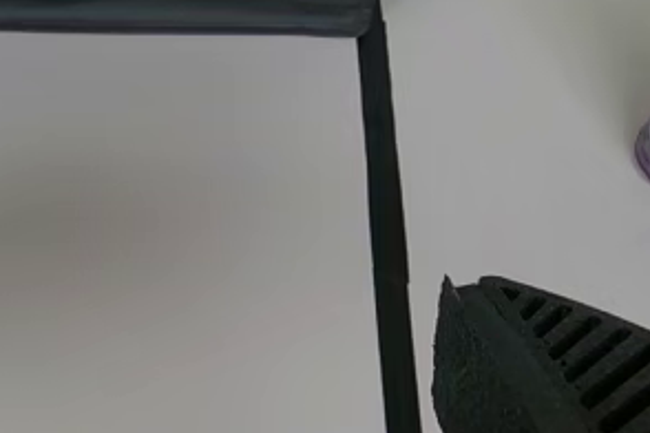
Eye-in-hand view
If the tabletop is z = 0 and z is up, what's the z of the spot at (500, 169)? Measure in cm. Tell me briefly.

It's 0.0 cm up.

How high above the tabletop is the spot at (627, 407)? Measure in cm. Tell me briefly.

It's 34.9 cm up.

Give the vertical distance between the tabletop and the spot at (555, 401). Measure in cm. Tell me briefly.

It's 34.8 cm up.

